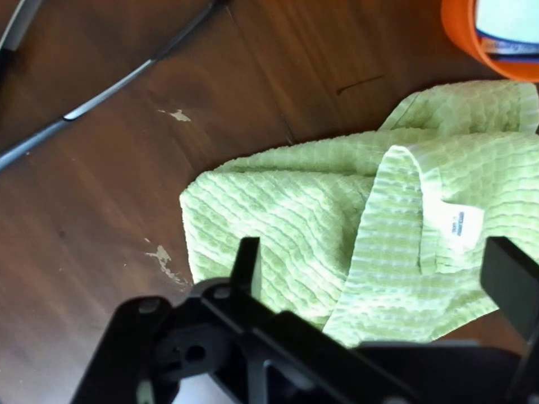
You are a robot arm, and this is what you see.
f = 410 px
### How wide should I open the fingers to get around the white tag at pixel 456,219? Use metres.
0.028 metres.

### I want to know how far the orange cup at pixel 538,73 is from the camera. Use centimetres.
19.8 centimetres.

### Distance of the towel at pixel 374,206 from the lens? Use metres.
0.262 metres.

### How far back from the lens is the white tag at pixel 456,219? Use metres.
0.241 metres.

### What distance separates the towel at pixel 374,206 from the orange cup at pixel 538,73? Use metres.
0.112 metres.

